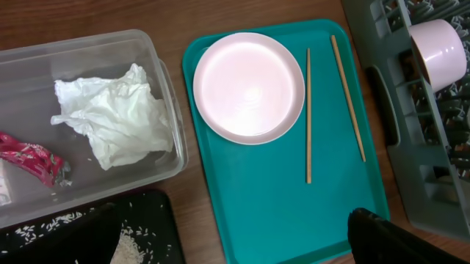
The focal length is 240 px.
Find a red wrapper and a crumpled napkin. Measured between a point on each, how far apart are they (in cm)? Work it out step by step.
Red wrapper: at (30, 158), depth ≈ 32.2 cm
Crumpled napkin: at (114, 120), depth ≈ 34.0 cm
Gap in the image plane ≈ 11.9 cm
Depth gap = 34.0 - 32.2 = 1.8 cm
Distance = √(gap in the image plane² + depth gap²) = √(11.9² + 1.8²) = 12.0 cm
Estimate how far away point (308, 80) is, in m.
0.429
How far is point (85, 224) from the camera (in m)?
0.074
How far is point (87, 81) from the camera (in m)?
0.349
